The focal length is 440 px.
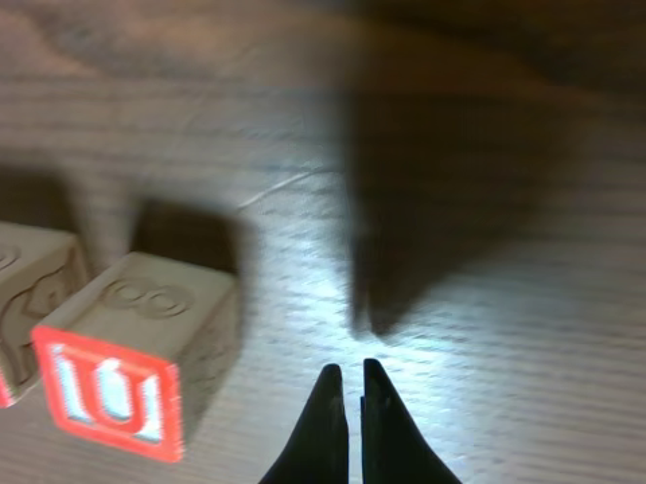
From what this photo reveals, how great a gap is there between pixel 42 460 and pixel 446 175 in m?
0.181

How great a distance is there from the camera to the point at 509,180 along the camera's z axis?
0.081 meters

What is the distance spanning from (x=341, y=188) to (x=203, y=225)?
3.4 cm

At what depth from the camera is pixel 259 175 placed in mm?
93

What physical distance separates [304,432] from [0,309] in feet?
0.234

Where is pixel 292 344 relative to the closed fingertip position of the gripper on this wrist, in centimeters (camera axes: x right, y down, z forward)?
(-1.1, -0.8, 1.7)

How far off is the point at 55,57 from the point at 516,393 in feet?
0.415

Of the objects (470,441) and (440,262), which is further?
(470,441)

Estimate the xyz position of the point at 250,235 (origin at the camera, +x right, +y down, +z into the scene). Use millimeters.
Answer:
(-16, -1, 100)

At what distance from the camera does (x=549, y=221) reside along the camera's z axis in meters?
0.082

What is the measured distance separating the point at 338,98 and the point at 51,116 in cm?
6.5

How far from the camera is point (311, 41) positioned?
78mm

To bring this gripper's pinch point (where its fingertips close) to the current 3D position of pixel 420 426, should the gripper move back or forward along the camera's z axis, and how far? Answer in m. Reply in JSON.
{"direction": "forward", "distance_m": 0.020}

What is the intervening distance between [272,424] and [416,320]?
5.7 cm

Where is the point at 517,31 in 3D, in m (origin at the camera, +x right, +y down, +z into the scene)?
(0.032, -0.035, 0.070)

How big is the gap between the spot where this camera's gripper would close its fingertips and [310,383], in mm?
23

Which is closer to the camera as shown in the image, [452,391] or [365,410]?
[365,410]

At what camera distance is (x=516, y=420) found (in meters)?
0.106

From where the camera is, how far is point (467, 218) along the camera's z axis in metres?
0.086

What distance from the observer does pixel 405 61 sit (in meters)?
0.076

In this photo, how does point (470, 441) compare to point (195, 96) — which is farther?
point (470, 441)

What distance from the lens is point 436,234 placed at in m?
0.089

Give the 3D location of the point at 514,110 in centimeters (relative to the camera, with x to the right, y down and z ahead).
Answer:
(3.4, -2.3, 7.5)

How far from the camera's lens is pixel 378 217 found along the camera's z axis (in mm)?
91

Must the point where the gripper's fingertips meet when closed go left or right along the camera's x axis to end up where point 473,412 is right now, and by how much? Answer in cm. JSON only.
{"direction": "right", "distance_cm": 3.4}
